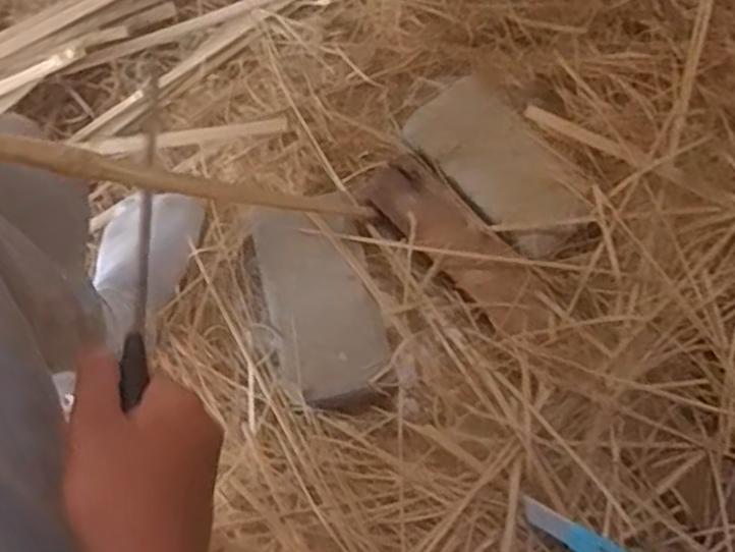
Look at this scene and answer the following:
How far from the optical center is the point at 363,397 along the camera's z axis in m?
0.715

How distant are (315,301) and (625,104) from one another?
38.4cm

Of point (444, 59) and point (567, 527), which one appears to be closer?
point (567, 527)

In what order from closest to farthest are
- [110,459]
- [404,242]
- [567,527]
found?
[110,459], [567,527], [404,242]

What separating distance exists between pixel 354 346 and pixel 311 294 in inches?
2.63

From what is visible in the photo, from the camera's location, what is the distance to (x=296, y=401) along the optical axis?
2.240 feet

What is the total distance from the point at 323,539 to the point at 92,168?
420 millimetres

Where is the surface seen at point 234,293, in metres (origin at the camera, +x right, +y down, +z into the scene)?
(-0.135, 0.018, 0.758)

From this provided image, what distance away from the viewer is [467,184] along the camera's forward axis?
0.763 m

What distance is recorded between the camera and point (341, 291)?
2.364 ft

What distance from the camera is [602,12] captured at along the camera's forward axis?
0.795 m

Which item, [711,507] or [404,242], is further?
[404,242]

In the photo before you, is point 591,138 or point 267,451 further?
point 591,138

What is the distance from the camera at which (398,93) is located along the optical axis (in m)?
0.845

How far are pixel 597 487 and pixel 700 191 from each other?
0.973 feet

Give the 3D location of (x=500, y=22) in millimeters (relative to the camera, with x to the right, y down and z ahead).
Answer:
(147, -279, 822)

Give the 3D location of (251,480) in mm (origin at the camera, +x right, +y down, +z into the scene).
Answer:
(-103, 183, 667)

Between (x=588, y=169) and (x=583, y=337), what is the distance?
0.622ft

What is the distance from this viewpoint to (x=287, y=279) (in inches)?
28.67

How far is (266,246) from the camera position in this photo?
744 mm

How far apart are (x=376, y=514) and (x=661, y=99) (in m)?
0.495

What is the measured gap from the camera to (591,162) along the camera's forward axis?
772 mm

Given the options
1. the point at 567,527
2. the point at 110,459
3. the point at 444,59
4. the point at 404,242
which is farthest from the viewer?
the point at 444,59
